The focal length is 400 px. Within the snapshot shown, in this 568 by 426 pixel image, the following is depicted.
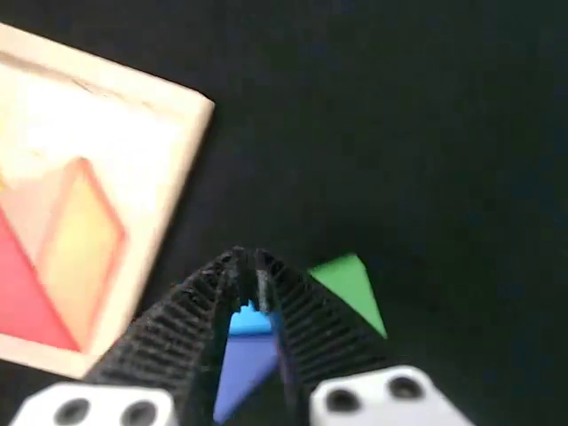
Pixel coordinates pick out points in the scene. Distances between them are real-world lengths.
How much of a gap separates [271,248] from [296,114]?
0.057 m

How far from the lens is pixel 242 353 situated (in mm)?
159

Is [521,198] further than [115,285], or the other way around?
[521,198]

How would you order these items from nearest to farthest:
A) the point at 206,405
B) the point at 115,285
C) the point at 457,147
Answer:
the point at 206,405 < the point at 115,285 < the point at 457,147

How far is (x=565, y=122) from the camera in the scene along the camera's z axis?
0.602 ft

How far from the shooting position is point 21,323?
154 mm

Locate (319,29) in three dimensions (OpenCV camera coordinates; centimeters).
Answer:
(1.7, -7.4, 16.8)

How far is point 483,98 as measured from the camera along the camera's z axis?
0.179m

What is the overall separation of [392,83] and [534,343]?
0.134 meters

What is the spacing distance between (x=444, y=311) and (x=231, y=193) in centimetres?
10.7

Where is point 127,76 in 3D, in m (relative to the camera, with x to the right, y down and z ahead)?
(-0.059, -0.050, 0.156)

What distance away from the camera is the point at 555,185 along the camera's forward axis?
0.603 feet

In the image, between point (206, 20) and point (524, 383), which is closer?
point (206, 20)

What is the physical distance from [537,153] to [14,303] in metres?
0.227

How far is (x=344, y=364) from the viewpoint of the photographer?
8.5cm

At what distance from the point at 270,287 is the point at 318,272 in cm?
5.5

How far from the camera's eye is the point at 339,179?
17.2 centimetres

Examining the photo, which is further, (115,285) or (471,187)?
(471,187)

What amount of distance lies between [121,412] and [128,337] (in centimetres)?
2.2

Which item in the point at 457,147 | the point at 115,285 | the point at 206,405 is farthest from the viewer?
the point at 457,147

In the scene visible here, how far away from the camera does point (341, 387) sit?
0.250ft

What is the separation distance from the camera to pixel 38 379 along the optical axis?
0.526ft

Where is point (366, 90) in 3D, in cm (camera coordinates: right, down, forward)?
(3.7, -4.9, 17.2)
